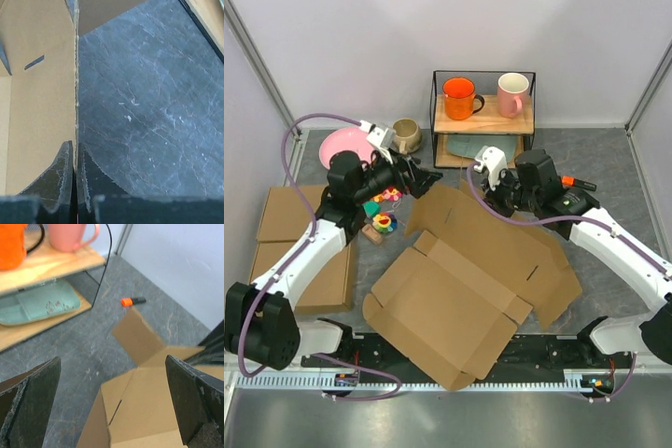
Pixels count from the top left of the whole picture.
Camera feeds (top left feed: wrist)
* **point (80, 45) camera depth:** 38.1 cm
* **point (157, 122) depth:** 38.6 cm
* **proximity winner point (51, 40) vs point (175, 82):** point (51, 40)
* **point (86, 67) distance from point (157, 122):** 12.7 cm
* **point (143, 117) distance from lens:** 38.3 cm
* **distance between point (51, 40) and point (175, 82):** 25.3 cm
